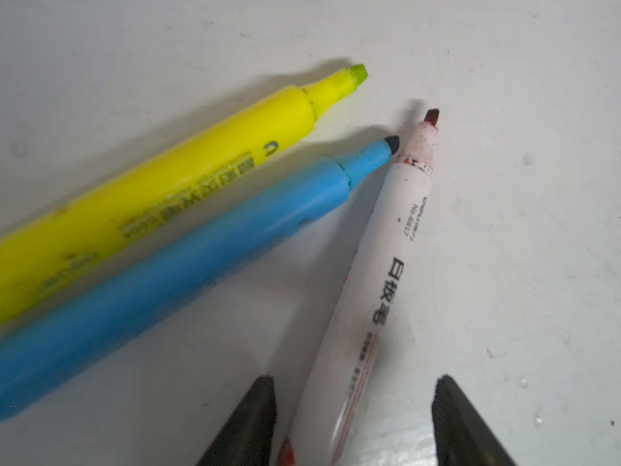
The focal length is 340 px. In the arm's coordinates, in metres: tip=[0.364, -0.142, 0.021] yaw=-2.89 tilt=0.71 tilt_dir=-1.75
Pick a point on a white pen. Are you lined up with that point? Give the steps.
White pen: at (309, 453)
Spot straight below the gripper: (349, 394)
Error right in the image ~ -0.013 m
Error up in the image ~ -0.009 m
Image right, in the arm's axes = (cos(yaw), sin(yaw)) = (cos(-2.89), sin(-2.89)) = (-0.969, -0.249)
Image up, in the arm's axes = (-sin(yaw), cos(yaw)) = (0.249, -0.969)
Move = error right * image right + error up * image up = -0.013 * (-0.969, -0.249) + (-0.009) * (0.249, -0.969) = (0.010, 0.012) m
Target = tip + move = (0.364, -0.142) + (0.010, 0.012) = (0.374, -0.130) m
Length of the move = sqrt(0.010**2 + 0.012**2) = 0.016 m
Lined up (within 0.02 m)? 0.016 < 0.02, so yes
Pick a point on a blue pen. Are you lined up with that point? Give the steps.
Blue pen: at (16, 370)
Spot straight below the gripper: (349, 394)
Error right in the image ~ -0.075 m
Error up in the image ~ 0.014 m
Image right, in the arm's axes = (cos(yaw), sin(yaw)) = (cos(-2.89), sin(-2.89)) = (-0.969, -0.249)
Image up, in the arm's axes = (-sin(yaw), cos(yaw)) = (0.249, -0.969)
Move = error right * image right + error up * image up = -0.075 * (-0.969, -0.249) + 0.014 * (0.249, -0.969) = (0.076, 0.005) m
Target = tip + move = (0.364, -0.142) + (0.076, 0.005) = (0.440, -0.137) m
Length of the move = sqrt(0.076**2 + 0.005**2) = 0.076 m
Lined up (within 0.02 m)? 0.076 >= 0.02, so no
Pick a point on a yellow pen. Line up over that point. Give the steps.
Yellow pen: at (36, 259)
Spot straight below the gripper: (349, 394)
Error right in the image ~ -0.074 m
Error up in the image ~ 0.036 m
Image right, in the arm's axes = (cos(yaw), sin(yaw)) = (cos(-2.89), sin(-2.89)) = (-0.969, -0.249)
Image up, in the arm's axes = (-sin(yaw), cos(yaw)) = (0.249, -0.969)
Move = error right * image right + error up * image up = -0.074 * (-0.969, -0.249) + 0.036 * (0.249, -0.969) = (0.081, -0.016) m
Target = tip + move = (0.364, -0.142) + (0.081, -0.016) = (0.445, -0.158) m
Length of the move = sqrt(0.081**2 + (-0.016)**2) = 0.083 m
Lined up to begin with (within 0.02 m)? 0.083 >= 0.02, so no
